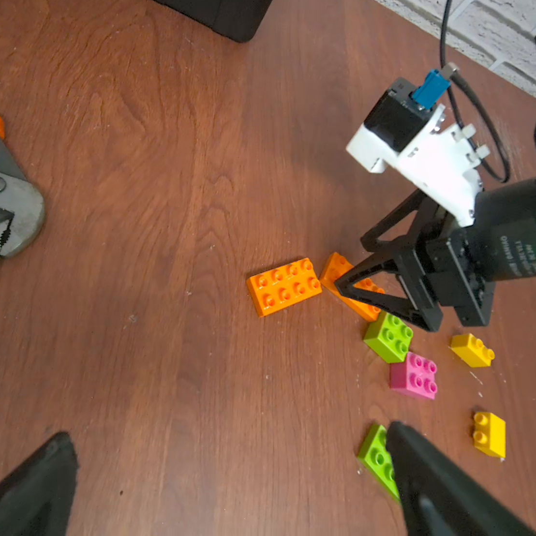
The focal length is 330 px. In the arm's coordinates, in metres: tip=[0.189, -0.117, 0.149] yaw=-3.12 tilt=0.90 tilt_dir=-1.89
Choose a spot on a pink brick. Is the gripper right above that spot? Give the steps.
Pink brick: pixel (412, 373)
Where the gripper would land: (153, 410)
Gap right in the picture ≈ 0.224 m
Gap up in the picture ≈ 0.024 m
Picture right, in the arm's axes = (cos(yaw), sin(yaw)) = (cos(-3.12), sin(-3.12)) = (-1.000, -0.022)
Picture up, in the arm's axes = (-sin(yaw), cos(yaw)) = (0.022, -1.000)
Move = gap right * picture right + gap up * picture up = 0.224 * (-1.000, -0.022) + 0.024 * (0.022, -1.000) = (-0.223, -0.029) m
New position = tip + move = (0.189, -0.117) + (-0.223, -0.029) = (-0.034, -0.146) m
Length of the move = sqrt((-0.223)^2 + (-0.029)^2) = 0.225 m
Lined up (within 0.02 m)? 0.225 >= 0.02, so no
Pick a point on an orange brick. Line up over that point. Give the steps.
Orange brick: pixel (287, 285)
Where the gripper would land: (153, 410)
Gap right in the picture ≈ 0.105 m
Gap up in the picture ≈ 0.092 m
Picture right, in the arm's axes = (cos(yaw), sin(yaw)) = (cos(-3.12), sin(-3.12)) = (-1.000, -0.022)
Picture up, in the arm's axes = (-sin(yaw), cos(yaw)) = (0.022, -1.000)
Move = gap right * picture right + gap up * picture up = 0.105 * (-1.000, -0.022) + 0.092 * (0.022, -1.000) = (-0.103, -0.094) m
New position = tip + move = (0.189, -0.117) + (-0.103, -0.094) = (0.086, -0.211) m
Length of the move = sqrt((-0.103)^2 + (-0.094)^2) = 0.139 m
Lined up already (within 0.02 m)? 0.139 >= 0.02, so no
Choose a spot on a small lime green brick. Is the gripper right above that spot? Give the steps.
Small lime green brick: pixel (386, 337)
Where the gripper would land: (153, 410)
Gap right in the picture ≈ 0.197 m
Gap up in the picture ≈ 0.053 m
Picture right, in the arm's axes = (cos(yaw), sin(yaw)) = (cos(-3.12), sin(-3.12)) = (-1.000, -0.022)
Picture up, in the arm's axes = (-sin(yaw), cos(yaw)) = (0.022, -1.000)
Move = gap right * picture right + gap up * picture up = 0.197 * (-1.000, -0.022) + 0.053 * (0.022, -1.000) = (-0.196, -0.057) m
New position = tip + move = (0.189, -0.117) + (-0.196, -0.057) = (-0.007, -0.174) m
Length of the move = sqrt((-0.196)^2 + (-0.057)^2) = 0.204 m
Lined up (within 0.02 m)? 0.204 >= 0.02, so no
